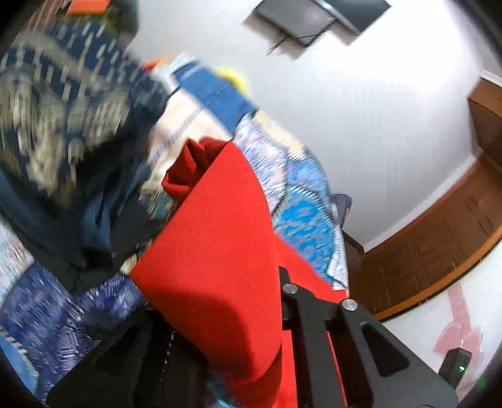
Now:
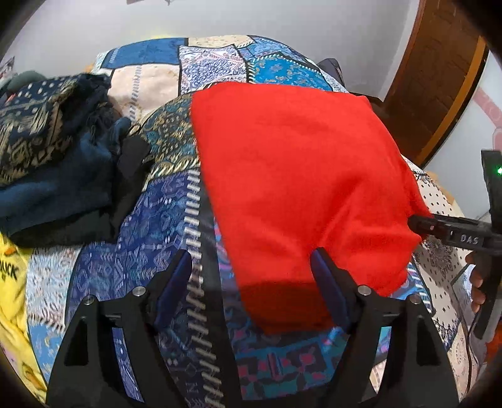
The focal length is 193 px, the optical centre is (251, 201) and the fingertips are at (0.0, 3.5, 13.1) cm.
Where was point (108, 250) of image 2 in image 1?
[61, 293]
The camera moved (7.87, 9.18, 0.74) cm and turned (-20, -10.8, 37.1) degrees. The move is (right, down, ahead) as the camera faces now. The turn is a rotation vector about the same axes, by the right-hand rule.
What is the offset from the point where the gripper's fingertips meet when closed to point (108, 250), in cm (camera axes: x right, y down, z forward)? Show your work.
In image 1: (61, 293)
Lens distortion: large, but it mostly cancels out here
Without the rotation = (61, 293) rotated by (20, 10.8, -37.1) degrees = (191, 278)
Disparity in x = 191 − 108 = 83 px
Pixels from centre = 191 − 251 = -60 px
Depth = (focal length × move right − pixels from centre × move ahead) ÷ disparity = (193 × 7.87 − (-60) × 0.74) ÷ 83 = (1518.91 − (-44.4)) ÷ 83 = 1563.31 ÷ 83 = 18.8 cm
Right of the camera ≈ -18.1 cm
Down from the camera ≈ 6.2 cm
From the fingertips = (right, down, depth) − fingertips = (-18.1, 6.2, 18.8) − (0.0, 3.5, 13.1) = (-18.1, 2.7, 5.7) cm
Between the fingers? no
